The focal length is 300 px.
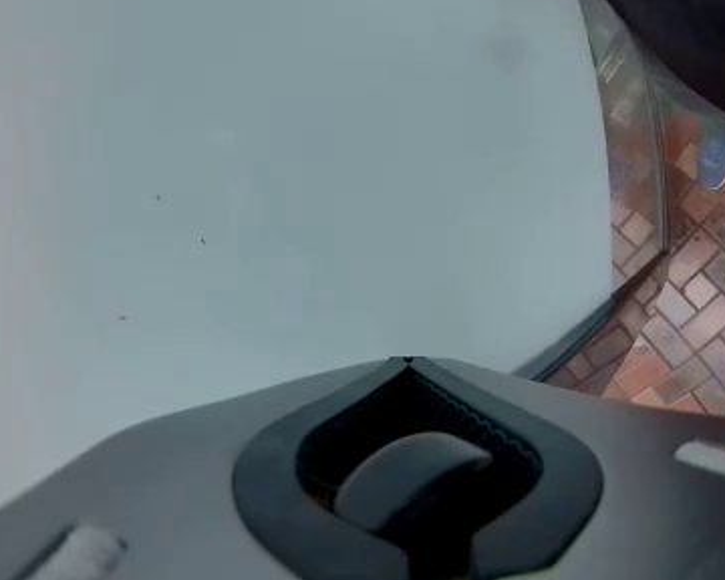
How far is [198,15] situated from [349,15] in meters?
0.09

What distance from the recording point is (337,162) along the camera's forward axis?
174mm

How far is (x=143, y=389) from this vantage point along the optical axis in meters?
0.15

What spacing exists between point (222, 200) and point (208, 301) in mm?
53

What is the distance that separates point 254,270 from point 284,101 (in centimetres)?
9.6

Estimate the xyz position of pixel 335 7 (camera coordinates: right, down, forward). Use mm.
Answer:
(-22, -171, 137)

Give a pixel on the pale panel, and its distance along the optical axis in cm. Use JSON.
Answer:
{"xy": [156, 111], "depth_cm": 11.6}

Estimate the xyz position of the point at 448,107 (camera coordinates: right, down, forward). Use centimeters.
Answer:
(6.7, -14.3, 20.5)

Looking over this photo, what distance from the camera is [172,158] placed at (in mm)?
127

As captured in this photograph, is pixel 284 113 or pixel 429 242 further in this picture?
pixel 429 242

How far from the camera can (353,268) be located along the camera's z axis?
20.2cm

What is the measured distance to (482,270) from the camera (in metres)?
0.28

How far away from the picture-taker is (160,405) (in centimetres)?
15.6

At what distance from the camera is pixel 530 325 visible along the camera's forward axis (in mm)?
366

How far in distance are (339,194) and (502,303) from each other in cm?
22.9

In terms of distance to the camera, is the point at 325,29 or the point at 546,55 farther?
the point at 546,55

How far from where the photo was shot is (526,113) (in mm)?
255
